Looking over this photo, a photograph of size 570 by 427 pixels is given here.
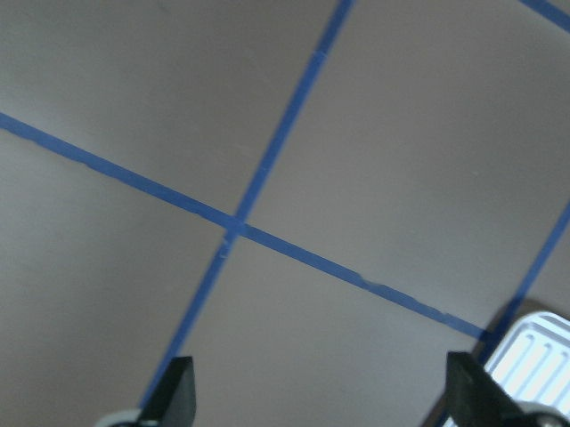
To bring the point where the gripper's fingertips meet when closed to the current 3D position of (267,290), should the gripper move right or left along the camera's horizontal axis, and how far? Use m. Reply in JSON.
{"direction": "left", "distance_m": 0.026}

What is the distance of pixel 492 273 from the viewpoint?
0.324 meters

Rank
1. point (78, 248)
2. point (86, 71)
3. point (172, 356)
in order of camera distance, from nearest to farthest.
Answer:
point (86, 71) → point (78, 248) → point (172, 356)

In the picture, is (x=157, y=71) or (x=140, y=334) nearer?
(x=157, y=71)

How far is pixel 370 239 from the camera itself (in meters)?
0.310

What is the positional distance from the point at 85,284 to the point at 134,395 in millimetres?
96

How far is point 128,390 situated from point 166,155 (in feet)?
0.606

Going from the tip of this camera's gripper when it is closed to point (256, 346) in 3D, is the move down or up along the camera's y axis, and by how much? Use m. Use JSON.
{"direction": "down", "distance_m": 0.045}

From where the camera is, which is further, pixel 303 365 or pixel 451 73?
pixel 303 365

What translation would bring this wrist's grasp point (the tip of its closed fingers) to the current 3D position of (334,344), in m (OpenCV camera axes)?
(0.026, 0.046, 0.165)

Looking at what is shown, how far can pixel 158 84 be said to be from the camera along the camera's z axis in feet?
0.903

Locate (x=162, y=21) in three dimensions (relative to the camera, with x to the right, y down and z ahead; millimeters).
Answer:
(-80, -124, 267)

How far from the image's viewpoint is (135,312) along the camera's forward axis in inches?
12.07

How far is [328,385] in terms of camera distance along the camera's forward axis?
1.092ft

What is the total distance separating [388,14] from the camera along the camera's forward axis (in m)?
0.277

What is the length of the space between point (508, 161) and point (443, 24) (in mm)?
110

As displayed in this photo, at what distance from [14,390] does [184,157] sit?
0.222m

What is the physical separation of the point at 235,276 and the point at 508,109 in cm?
23.2

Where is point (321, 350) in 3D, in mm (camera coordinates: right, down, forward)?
(27, 107, 326)

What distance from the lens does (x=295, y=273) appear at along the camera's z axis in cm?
31.0

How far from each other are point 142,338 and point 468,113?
0.291 metres

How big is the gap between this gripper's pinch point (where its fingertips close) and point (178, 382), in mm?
57

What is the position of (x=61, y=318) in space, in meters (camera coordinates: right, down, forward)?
(-0.166, 0.077, 0.303)

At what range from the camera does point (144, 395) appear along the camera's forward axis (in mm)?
321

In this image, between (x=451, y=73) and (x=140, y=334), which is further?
(x=140, y=334)

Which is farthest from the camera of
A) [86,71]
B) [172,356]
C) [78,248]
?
[172,356]

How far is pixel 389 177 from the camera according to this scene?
30.1 cm
